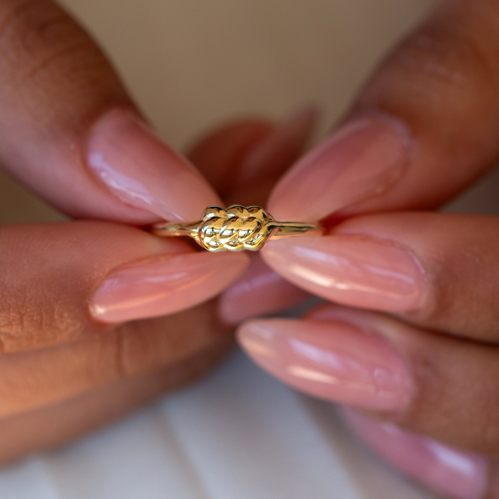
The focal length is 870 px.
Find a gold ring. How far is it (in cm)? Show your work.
Pixel: (234, 228)
Opposite edges: (150, 230), (321, 228)
Size in the image = √((321 - 150)² + (230 - 228)²) = 171 px
True size ≈ 1.9 cm
Distance = focal length × true size / size in the image = 870 × 1.9 / 171 = 9.7 cm
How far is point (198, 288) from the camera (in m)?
0.103
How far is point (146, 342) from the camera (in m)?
0.115
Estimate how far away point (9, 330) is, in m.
0.100
